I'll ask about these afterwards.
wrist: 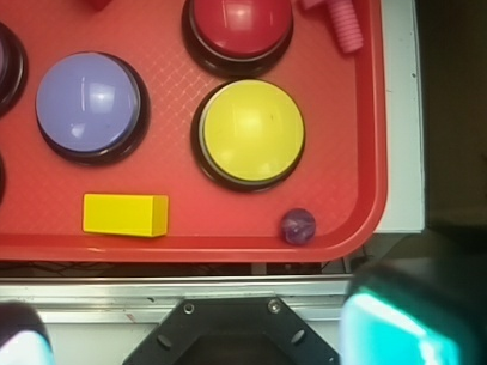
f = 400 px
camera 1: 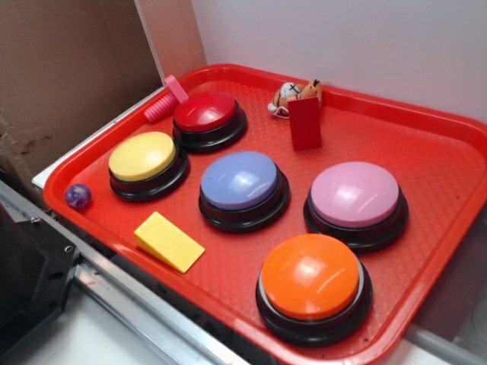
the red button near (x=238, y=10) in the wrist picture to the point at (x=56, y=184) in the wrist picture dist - 187 mm
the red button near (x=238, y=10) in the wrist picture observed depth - 283 mm
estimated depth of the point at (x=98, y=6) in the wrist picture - 297 mm
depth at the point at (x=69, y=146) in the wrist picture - 266 mm
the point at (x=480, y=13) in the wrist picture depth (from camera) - 304 mm
